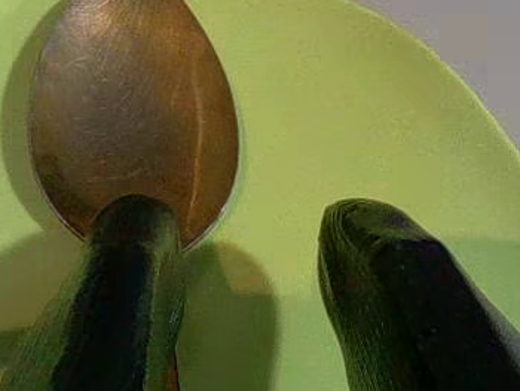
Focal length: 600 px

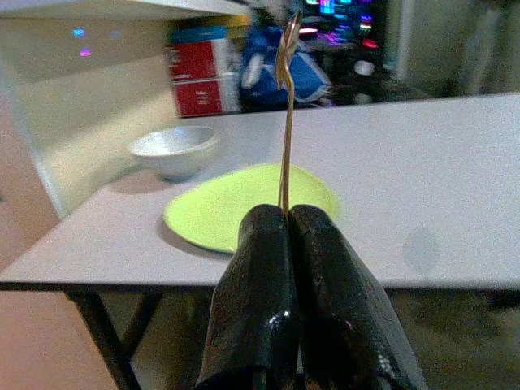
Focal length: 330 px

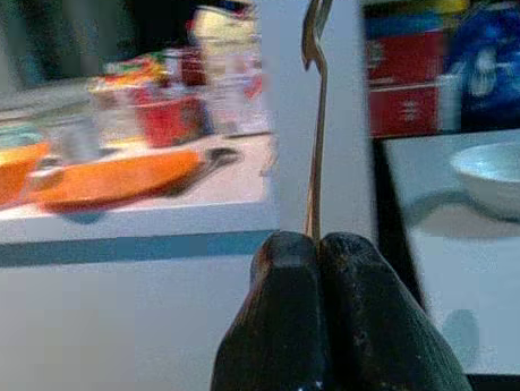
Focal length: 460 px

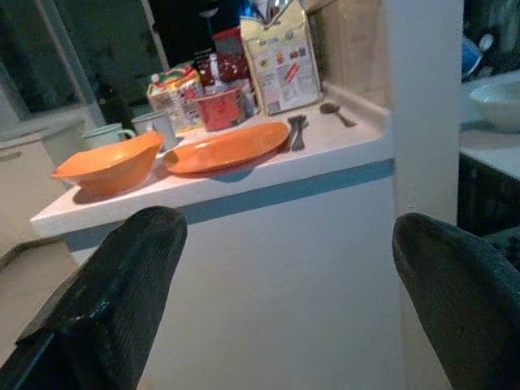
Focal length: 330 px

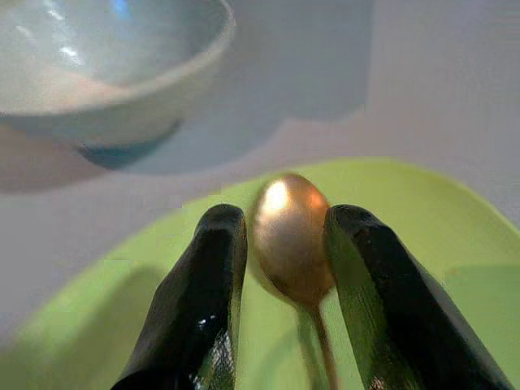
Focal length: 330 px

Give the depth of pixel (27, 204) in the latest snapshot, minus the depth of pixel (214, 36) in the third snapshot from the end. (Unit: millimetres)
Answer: -635mm.
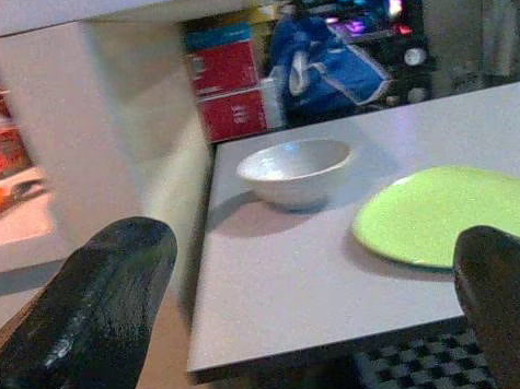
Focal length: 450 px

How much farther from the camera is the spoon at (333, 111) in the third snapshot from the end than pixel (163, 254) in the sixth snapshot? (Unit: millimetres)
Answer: 579mm.
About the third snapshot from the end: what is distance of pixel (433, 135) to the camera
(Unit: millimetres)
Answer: 479mm.
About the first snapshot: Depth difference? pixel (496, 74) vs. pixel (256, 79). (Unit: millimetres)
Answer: 28mm.
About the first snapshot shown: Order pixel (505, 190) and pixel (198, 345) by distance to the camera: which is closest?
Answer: Pixel (198, 345).
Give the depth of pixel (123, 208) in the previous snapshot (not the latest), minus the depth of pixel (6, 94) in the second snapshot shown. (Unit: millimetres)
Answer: -274mm.
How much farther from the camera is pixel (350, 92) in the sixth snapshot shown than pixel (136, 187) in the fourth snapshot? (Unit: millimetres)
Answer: 506mm.
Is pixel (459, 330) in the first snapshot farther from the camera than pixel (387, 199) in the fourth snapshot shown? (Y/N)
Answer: N.
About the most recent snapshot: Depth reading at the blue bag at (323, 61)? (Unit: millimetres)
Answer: 1026mm.
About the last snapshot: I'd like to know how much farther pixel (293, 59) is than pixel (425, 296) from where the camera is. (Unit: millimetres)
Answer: 656mm.
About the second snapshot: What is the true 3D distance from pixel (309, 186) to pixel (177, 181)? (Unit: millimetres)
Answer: 228mm.
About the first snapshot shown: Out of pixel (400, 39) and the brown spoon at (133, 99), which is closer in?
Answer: The brown spoon at (133, 99).
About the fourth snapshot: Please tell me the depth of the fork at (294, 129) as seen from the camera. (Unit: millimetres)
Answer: 607mm.
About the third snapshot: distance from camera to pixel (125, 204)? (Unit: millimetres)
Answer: 549mm.
